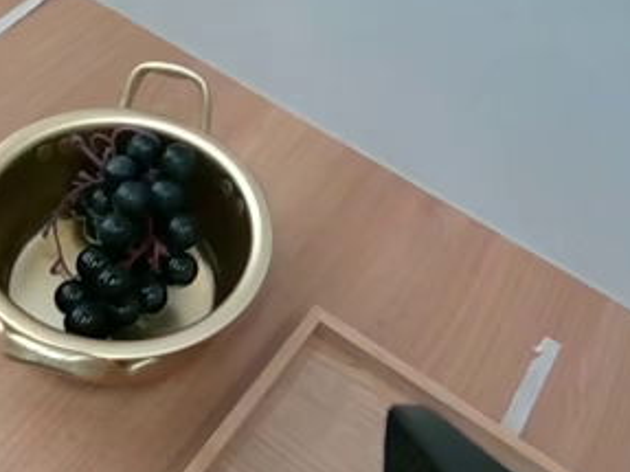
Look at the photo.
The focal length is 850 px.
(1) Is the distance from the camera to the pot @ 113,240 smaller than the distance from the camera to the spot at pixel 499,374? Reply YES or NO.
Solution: YES
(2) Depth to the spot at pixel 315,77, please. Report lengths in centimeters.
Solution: about 59.1 cm
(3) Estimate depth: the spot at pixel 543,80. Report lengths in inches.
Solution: about 19.7 in
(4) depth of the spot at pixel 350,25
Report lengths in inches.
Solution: about 21.5 in
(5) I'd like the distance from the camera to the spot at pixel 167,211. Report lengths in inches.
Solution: about 18.8 in
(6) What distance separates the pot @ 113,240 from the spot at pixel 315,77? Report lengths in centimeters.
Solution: about 20.8 cm
